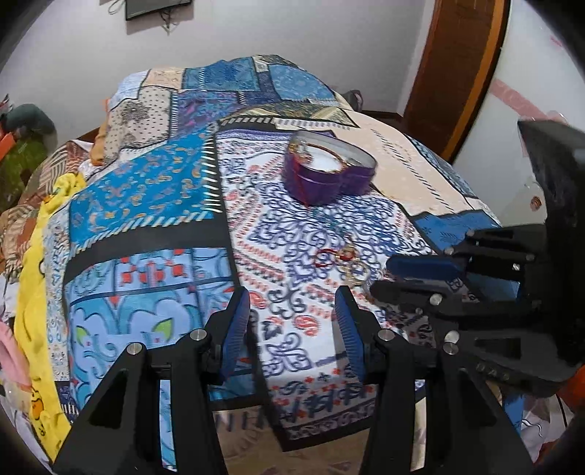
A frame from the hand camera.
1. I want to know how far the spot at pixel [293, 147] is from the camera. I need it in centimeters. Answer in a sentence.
Relative to the camera, the spot at pixel [293, 147] sits at a depth of 21.3 centimeters.
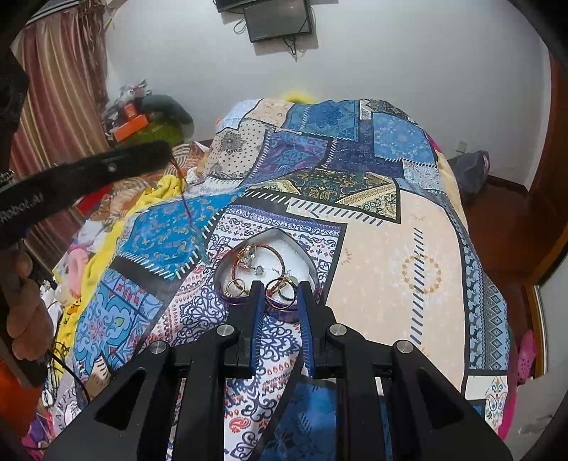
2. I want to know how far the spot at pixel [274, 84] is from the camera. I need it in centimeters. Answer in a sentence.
Relative to the camera, the spot at pixel [274, 84] sits at a depth of 122.5 centimeters.
